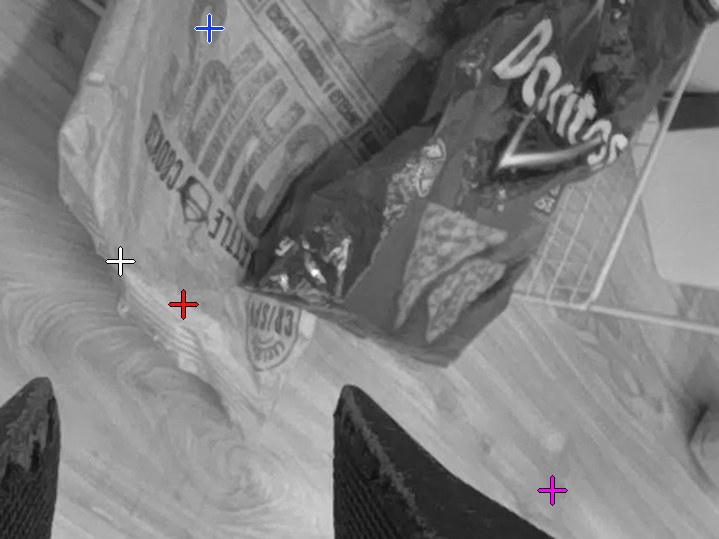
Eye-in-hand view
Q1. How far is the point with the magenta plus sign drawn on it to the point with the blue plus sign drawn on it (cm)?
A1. 40.4 centimeters.

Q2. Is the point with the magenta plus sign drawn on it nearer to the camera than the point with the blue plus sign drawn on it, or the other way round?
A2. The point with the blue plus sign drawn on it.

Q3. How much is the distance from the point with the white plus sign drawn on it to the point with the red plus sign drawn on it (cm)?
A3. 4.2 centimeters.

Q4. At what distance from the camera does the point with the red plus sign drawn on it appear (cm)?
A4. 41.5 centimeters.

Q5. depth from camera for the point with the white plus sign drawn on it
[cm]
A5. 38.1 centimeters.

